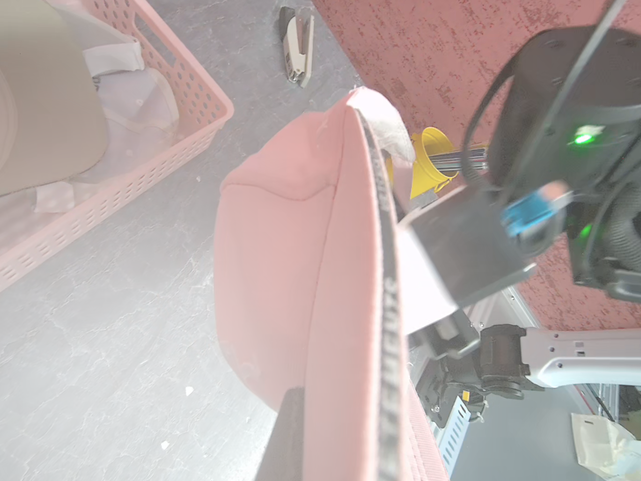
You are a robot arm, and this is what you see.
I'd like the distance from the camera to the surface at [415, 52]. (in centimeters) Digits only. 63.0
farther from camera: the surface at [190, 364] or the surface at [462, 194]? surface at [190, 364]
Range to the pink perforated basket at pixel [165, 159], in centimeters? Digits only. 32.5
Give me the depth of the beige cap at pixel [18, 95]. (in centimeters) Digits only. 28.7
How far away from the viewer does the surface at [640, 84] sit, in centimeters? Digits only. 13.6
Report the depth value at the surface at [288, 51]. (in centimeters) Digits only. 54.9
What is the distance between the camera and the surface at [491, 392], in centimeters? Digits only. 46.9
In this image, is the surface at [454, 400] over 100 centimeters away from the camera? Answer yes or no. No.
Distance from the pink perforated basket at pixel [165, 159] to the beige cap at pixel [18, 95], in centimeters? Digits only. 14.2
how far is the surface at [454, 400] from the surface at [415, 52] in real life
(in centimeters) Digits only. 62.5
